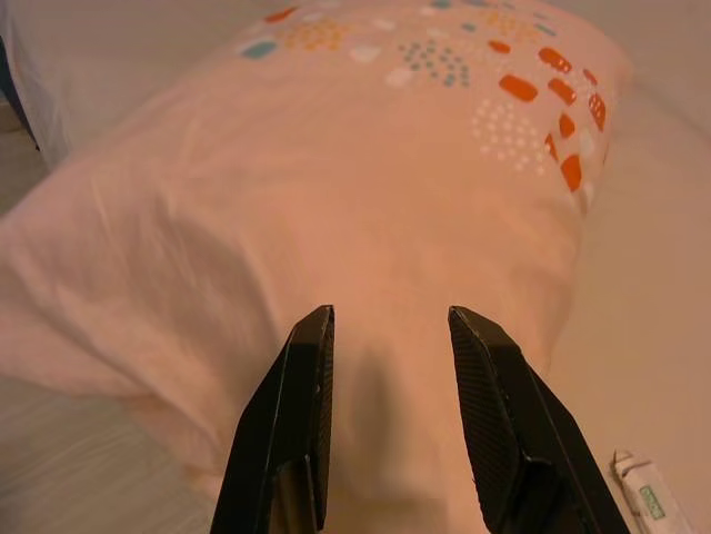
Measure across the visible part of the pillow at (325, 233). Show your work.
Actual size ≈ 34.5 cm
Edges: (73, 157), (566, 307)
Size in the image = √((566 - 73)² + (307 - 157)²) = 515 px
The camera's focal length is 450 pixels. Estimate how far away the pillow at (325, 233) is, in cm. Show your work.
Depth = focal length × actual size / size in the image = 450 × 34.5 / 515 = 30.1 cm
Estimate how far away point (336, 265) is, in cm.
24.7
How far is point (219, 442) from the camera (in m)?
0.260
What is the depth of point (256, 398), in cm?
8.1
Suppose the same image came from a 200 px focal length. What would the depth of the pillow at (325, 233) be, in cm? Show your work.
Depth = focal length × actual size / size in the image = 200 × 34.5 / 515 = 13.4 cm
